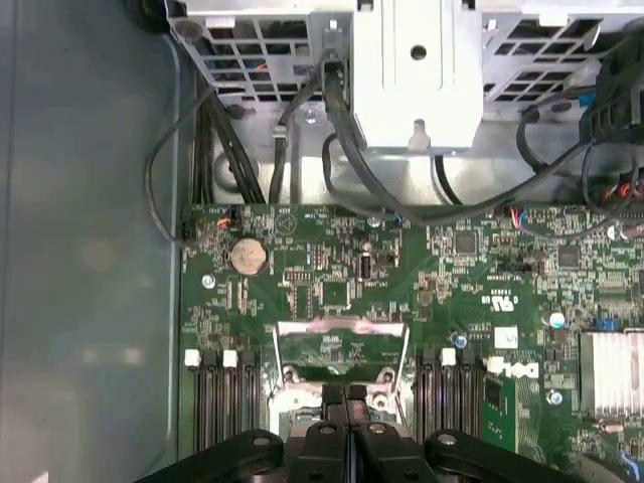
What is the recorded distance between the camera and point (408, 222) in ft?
0.744

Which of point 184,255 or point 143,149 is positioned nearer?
point 143,149

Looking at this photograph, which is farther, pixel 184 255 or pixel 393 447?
pixel 184 255

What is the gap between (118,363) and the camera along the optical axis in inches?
6.55

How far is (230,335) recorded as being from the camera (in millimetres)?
226

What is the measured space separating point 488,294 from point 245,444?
0.169m

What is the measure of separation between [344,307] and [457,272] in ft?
0.219

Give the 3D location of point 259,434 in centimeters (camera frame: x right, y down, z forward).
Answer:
(-1.6, 5.1, 10.7)

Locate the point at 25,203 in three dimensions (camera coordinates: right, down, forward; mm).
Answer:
(-82, -12, 110)

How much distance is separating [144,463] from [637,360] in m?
0.259

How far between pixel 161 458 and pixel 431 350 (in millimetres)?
152

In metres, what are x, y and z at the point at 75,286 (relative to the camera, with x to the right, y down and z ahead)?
(-0.084, 0.014, 0.136)

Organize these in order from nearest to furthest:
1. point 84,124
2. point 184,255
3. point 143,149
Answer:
1. point 84,124
2. point 143,149
3. point 184,255

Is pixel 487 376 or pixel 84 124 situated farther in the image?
pixel 487 376

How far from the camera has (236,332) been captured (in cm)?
22.6

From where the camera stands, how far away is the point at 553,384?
22.1cm

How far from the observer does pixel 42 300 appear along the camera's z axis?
0.118 m

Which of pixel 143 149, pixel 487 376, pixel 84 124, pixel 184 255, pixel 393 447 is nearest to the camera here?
pixel 393 447

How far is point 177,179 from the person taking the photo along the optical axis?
0.226 metres

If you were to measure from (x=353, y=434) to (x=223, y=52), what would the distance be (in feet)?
0.549

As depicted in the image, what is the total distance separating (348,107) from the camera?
160mm

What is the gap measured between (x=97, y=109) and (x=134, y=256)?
65mm

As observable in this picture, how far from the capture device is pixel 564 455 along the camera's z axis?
21.8 cm
